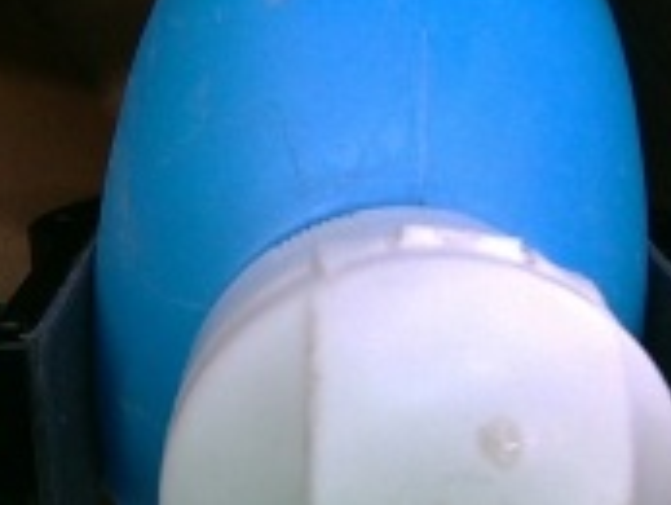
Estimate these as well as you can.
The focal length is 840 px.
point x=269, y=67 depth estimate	2.8 inches.
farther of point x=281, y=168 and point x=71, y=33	Point x=71, y=33.
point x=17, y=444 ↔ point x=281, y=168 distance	1.3 inches.
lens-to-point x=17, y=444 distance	2.8 inches.
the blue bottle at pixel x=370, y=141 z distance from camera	2.6 inches.
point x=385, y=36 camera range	2.8 inches.
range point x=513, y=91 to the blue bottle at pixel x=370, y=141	0.6 inches.
